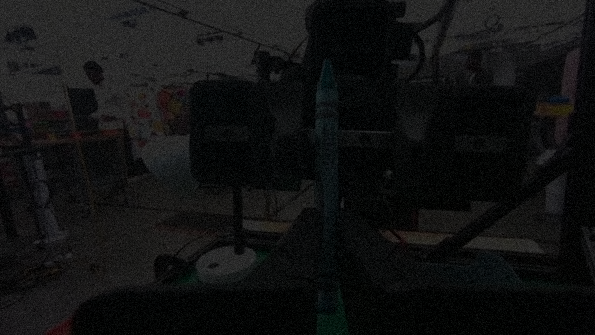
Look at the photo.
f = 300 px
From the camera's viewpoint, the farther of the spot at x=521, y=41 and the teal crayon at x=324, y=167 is the spot at x=521, y=41.
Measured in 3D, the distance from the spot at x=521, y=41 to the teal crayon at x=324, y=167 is 17.0 feet.
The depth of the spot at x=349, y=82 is 0.6 feet.
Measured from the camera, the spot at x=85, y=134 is 11.8 feet away.
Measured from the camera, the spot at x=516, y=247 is 2.1 feet away.
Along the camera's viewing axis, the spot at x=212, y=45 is 16.3 feet out.
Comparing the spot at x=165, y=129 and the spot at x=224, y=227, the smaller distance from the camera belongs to the spot at x=224, y=227.
